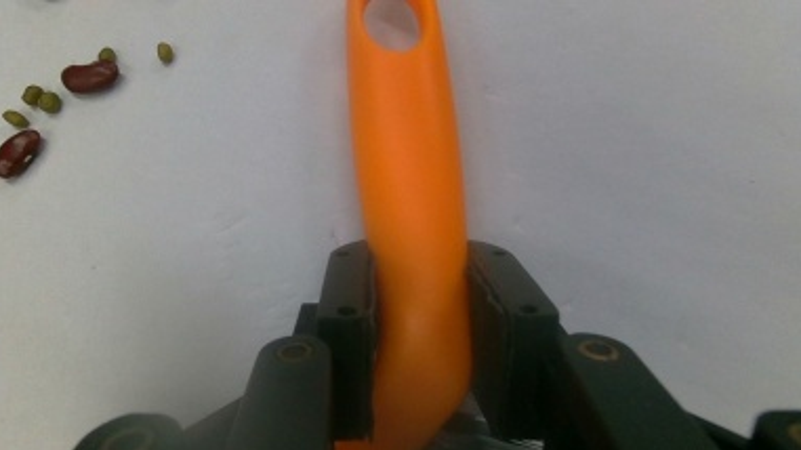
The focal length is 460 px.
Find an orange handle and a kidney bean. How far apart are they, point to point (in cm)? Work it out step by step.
Orange handle: at (400, 80), depth ~ 8.9 cm
Kidney bean: at (89, 78), depth ~ 12.2 cm
Gap across the image ~ 8.3 cm
Depth gap = 12.2 - 8.9 = 3.3 cm
Straight-line distance = sqrt(gap across the image**2 + depth gap**2) = sqrt(8.3**2 + 3.3**2) = 8.9 cm
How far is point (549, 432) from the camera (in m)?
0.069
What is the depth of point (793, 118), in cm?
11.5
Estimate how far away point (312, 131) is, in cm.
11.9
